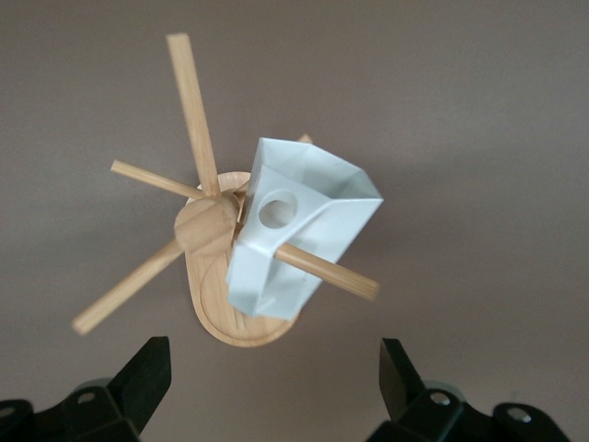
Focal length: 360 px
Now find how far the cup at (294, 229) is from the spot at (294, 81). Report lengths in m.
0.306 metres.

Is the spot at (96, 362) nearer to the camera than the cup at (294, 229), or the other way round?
The cup at (294, 229).

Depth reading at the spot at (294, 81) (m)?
0.430 metres.

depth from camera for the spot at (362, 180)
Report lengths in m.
0.211 metres.

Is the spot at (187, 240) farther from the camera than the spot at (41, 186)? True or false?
False.

